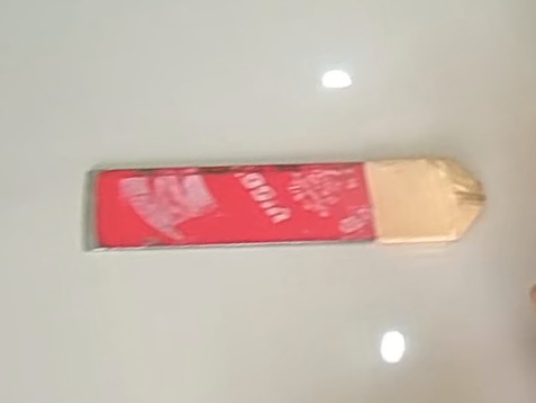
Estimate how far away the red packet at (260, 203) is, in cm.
30.7
